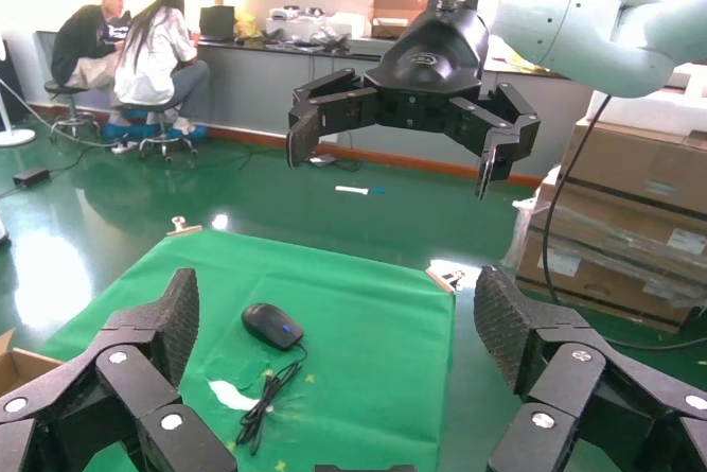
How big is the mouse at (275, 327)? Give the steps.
Real size ≈ 9.4 cm
Edges: (246, 308), (296, 342)
Apparent size = √((296 - 246)² + (342 - 308)²) = 60 px
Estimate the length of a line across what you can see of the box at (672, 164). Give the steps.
Real size ≈ 23.5 cm
Edges: (660, 217), (679, 136)
Apparent size = √((679 - 660)² + (217 - 136)²) = 83 px
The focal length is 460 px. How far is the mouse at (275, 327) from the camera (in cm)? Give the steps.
Depth = focal length × real size / apparent size = 460 × 9.4 / 60 = 72.1 cm
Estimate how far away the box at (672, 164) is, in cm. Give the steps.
Depth = focal length × real size / apparent size = 460 × 23.5 / 83 = 130.2 cm
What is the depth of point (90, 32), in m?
2.664
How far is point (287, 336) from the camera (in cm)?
69.5
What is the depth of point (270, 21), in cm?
263.3
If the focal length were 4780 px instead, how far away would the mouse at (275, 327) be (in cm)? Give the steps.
Depth = focal length × real size / apparent size = 4780 × 9.4 / 60 = 748.9 cm
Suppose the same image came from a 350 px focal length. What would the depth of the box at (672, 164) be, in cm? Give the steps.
Depth = focal length × real size / apparent size = 350 × 23.5 / 83 = 99.1 cm
